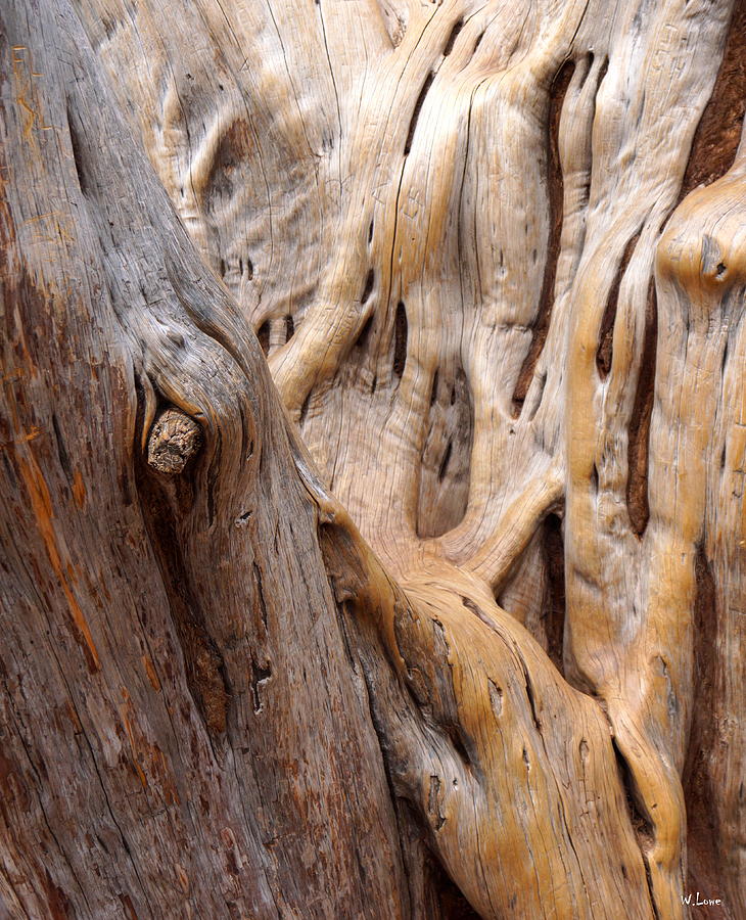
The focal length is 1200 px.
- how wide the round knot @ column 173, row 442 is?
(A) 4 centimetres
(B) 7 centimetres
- (A)
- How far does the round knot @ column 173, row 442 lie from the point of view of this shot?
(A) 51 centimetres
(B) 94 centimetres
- (B)
